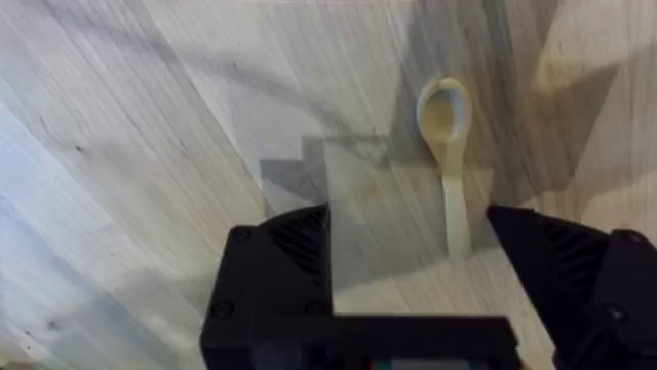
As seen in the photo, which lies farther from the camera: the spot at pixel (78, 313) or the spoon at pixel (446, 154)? the spot at pixel (78, 313)
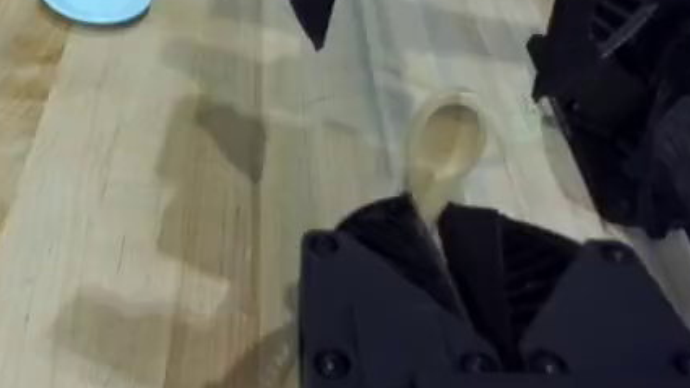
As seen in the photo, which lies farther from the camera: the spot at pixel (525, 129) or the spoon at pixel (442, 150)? the spot at pixel (525, 129)
